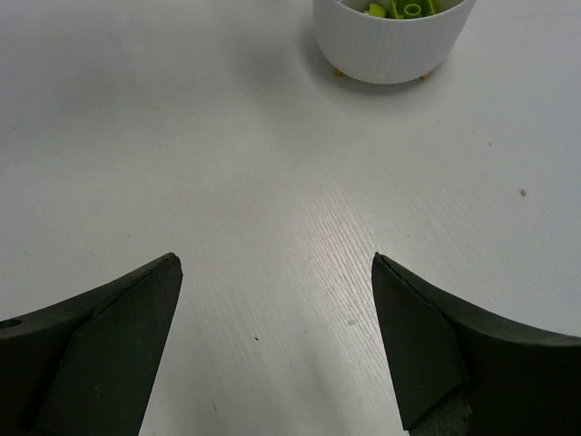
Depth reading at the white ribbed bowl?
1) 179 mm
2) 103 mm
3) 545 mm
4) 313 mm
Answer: 4
